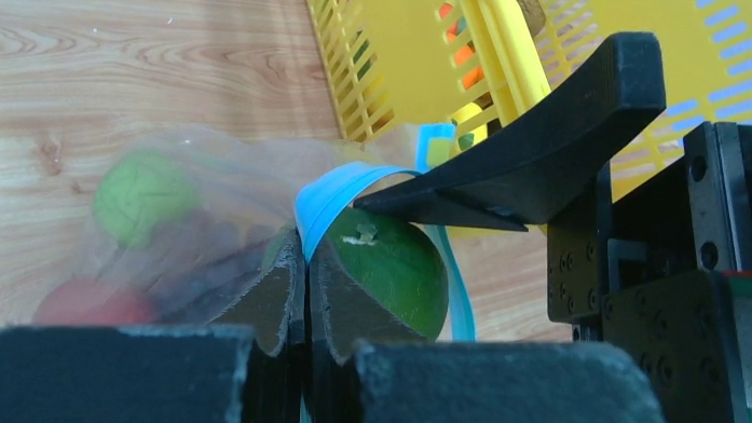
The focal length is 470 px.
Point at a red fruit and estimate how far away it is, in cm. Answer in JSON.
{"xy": [86, 301], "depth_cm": 32.5}
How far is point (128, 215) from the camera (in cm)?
34.8
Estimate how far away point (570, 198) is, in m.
0.152
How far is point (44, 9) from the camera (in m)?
0.380
